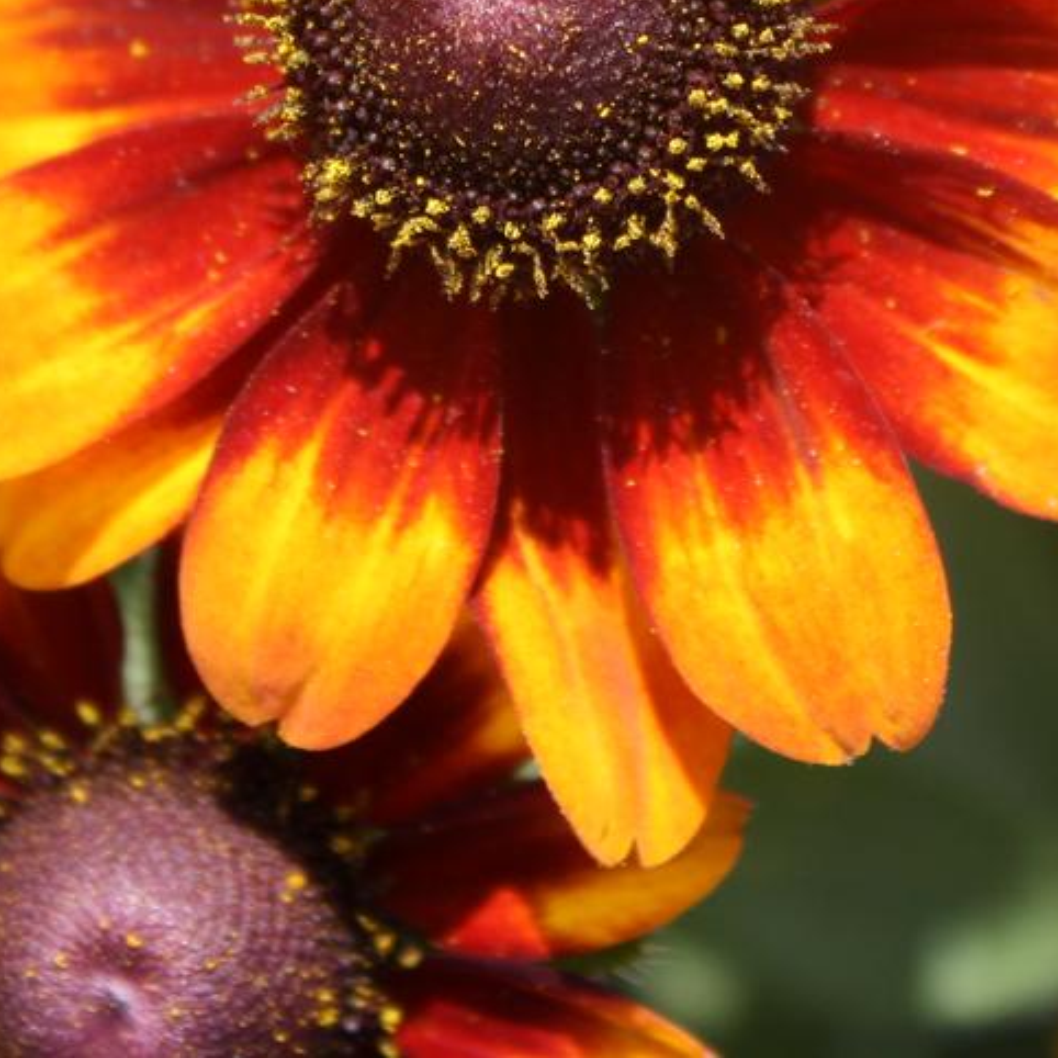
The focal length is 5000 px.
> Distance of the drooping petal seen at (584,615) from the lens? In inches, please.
8.5
